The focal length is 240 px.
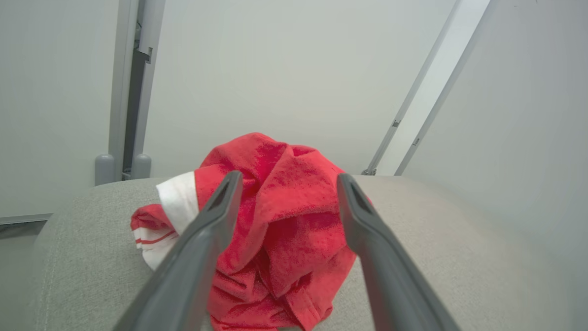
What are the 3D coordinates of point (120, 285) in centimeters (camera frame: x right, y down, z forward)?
(-15.3, 10.6, 20.4)

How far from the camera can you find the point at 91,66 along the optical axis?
1.505ft

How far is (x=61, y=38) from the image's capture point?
0.411 metres

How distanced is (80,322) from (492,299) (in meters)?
0.508

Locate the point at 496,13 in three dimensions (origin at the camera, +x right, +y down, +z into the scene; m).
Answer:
(0.779, -0.586, 0.893)

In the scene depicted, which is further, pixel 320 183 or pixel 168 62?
pixel 168 62

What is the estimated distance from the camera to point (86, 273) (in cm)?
20.9

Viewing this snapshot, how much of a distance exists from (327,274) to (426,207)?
0.488 metres

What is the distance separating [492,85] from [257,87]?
0.902m

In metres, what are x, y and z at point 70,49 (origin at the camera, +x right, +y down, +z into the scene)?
(-0.418, -0.218, 0.426)

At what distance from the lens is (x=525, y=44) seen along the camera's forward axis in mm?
825

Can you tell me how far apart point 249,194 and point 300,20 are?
25.48 inches

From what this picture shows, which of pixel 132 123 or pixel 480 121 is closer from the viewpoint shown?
pixel 132 123

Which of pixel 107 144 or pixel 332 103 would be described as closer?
pixel 107 144

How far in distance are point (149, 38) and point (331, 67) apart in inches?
21.29

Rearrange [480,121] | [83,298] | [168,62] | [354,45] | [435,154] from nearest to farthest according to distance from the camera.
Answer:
[83,298], [168,62], [354,45], [480,121], [435,154]

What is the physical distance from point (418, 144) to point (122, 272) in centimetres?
119.3

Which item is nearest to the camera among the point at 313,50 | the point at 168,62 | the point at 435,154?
the point at 168,62

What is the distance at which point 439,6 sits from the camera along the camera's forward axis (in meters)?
0.968

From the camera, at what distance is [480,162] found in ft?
3.095

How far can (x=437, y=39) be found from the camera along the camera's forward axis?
3.499 ft

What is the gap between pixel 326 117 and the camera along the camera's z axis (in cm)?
92.8

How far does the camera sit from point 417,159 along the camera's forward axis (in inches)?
44.60
